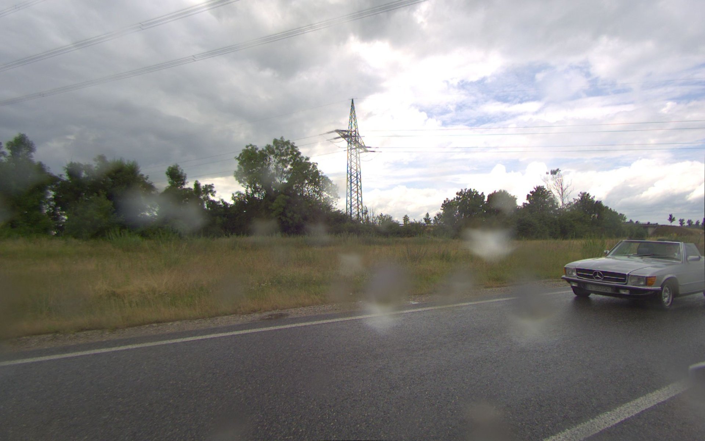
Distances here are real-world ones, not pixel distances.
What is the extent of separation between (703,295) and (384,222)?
175 feet

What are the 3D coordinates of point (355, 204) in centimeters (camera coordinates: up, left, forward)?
(333, -9, 6557)

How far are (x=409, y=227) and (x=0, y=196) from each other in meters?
49.3

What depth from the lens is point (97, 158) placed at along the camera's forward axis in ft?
121

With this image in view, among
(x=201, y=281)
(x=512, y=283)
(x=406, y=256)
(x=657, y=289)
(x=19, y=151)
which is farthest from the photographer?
(x=19, y=151)

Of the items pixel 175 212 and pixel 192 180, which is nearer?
pixel 175 212

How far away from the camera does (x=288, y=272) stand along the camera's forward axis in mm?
10241

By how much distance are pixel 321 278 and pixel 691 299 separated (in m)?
8.45

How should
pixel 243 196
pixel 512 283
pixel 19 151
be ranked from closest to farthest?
pixel 512 283
pixel 19 151
pixel 243 196

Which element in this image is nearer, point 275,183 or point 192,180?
point 275,183

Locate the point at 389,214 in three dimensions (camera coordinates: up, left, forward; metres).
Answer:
(1.48, -5.89, 63.31)

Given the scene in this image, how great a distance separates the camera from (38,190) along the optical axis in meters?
32.9

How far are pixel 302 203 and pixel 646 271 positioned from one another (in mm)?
38470

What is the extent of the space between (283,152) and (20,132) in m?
24.9

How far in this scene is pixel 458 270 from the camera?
1188 centimetres

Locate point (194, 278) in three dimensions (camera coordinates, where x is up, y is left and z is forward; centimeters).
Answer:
(-134, 406, 909)

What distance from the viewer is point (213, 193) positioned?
4795 cm

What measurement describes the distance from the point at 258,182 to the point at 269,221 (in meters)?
4.64

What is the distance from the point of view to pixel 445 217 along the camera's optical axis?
3141 inches

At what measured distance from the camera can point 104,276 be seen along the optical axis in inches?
333

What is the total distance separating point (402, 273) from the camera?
11.0 meters

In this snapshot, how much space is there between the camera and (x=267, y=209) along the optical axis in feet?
146

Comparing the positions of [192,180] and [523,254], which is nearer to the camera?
[523,254]
